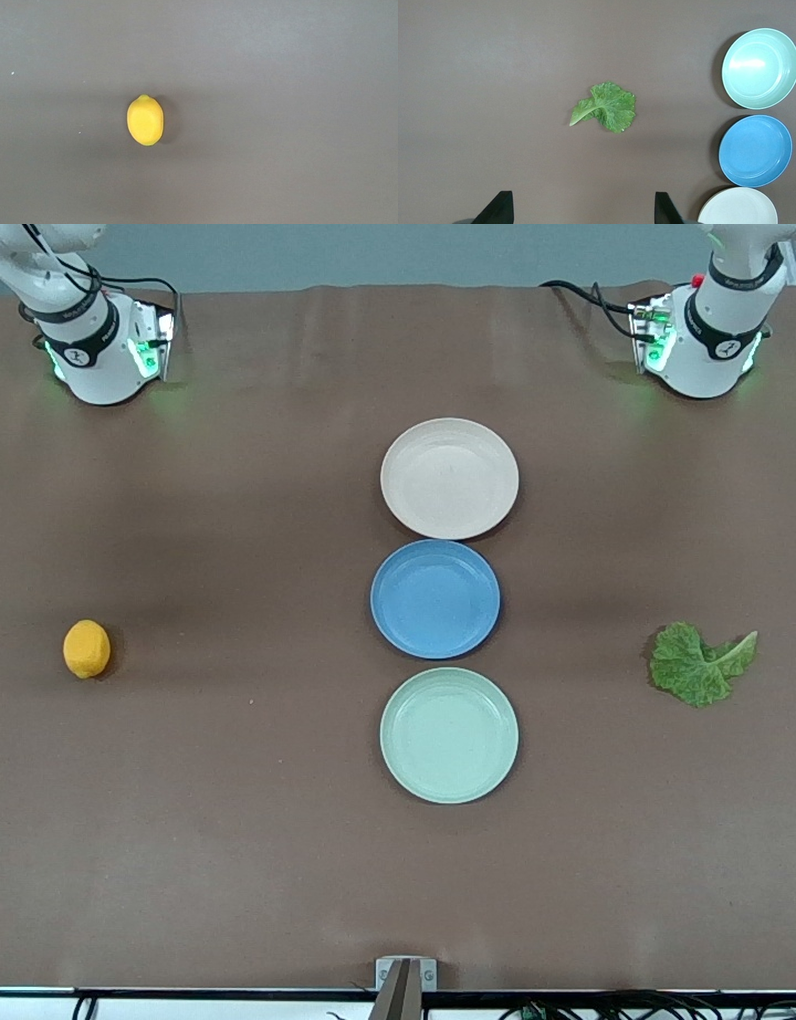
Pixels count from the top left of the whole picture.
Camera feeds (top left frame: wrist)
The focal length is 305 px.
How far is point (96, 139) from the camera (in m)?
0.581
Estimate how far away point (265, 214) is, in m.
0.612
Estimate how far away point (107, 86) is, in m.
0.559
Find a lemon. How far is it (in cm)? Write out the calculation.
Position in the image: (145, 119)
Opposite edges: (145, 94), (145, 145)
Size in the image = 145 - 94 = 51 px
Actual size ≈ 8.9 cm
Depth = focal length * actual size / size in the image = 305 * 8.9 / 51 = 53.2 cm
